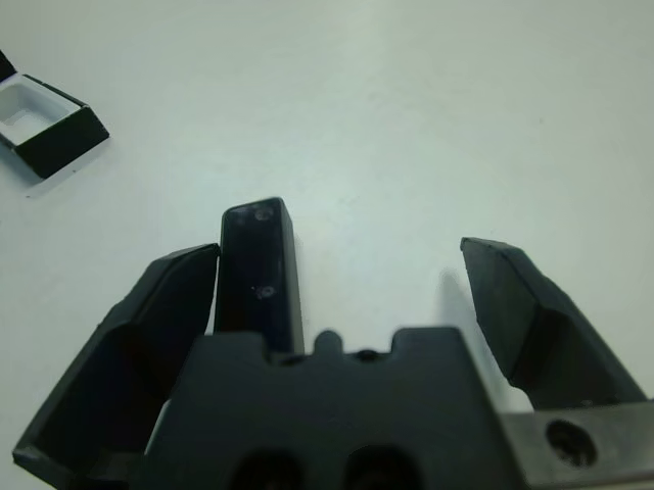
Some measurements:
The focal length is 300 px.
Depth estimate for the spot at (358, 92), please.
Answer:
about 211 mm
Estimate how far the spot at (234, 159) lies from the spot at (554, 264) in the physical scene.
Answer:
about 174 mm
Quick one: depth of the spot at (554, 264)?
Answer:
about 129 mm
I'd like the distance from the camera to the spot at (234, 159).
Answer:
about 181 mm
Range to the spot at (467, 133)?
Answer:
about 180 mm
Distance of the spot at (618, 25) from the lens?
Answer:
about 248 mm
The spot at (97, 190) closer than 79 mm to the lens? Yes or no?
Answer:
no
